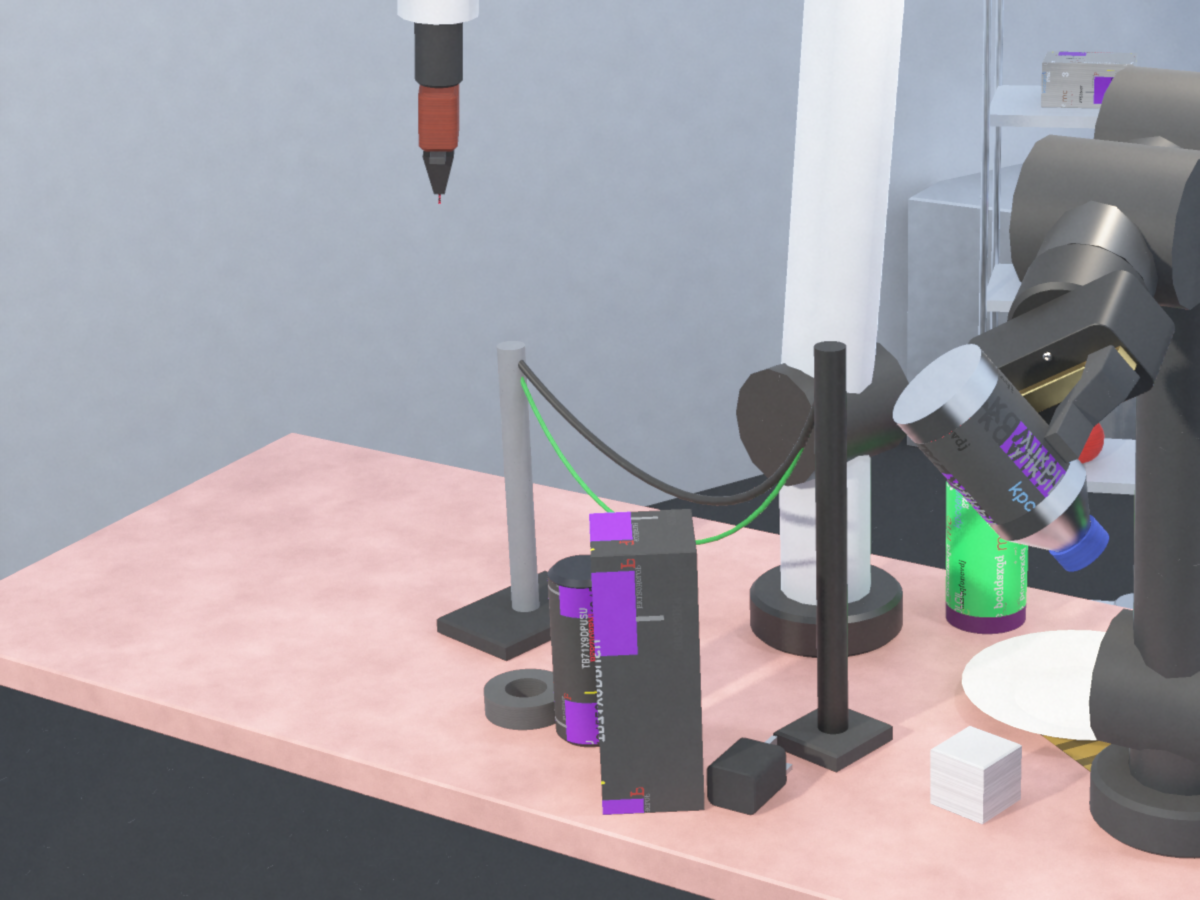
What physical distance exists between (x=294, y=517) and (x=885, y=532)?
2161 millimetres

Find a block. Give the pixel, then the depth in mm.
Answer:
(975, 774), 1683 mm

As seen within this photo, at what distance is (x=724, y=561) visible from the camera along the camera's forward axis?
6.944 feet

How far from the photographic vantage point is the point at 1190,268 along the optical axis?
1451mm

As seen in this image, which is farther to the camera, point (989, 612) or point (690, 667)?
point (989, 612)

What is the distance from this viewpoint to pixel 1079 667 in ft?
6.217

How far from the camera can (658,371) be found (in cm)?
434.4

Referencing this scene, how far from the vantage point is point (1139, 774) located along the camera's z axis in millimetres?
1665

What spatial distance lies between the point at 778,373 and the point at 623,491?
2.511 meters

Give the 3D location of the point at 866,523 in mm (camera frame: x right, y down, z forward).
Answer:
(207, 57, 1939)

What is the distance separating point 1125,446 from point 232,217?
1411 mm

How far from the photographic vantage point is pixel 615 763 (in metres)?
1.711

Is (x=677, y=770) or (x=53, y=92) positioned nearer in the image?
(x=677, y=770)

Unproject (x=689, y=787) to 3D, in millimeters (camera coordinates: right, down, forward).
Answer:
(62, 232, 1719)

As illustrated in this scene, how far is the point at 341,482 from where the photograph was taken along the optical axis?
2.319 m

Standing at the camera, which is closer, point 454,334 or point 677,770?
point 677,770

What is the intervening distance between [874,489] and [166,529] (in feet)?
7.810

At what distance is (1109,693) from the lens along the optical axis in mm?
1639
